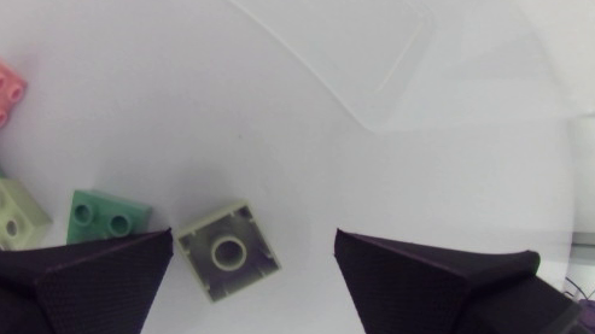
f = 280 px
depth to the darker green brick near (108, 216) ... 86 mm
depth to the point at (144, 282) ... 72 mm
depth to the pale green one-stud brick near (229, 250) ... 98 mm
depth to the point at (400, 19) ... 168 mm
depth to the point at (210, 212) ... 115 mm
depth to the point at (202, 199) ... 115 mm
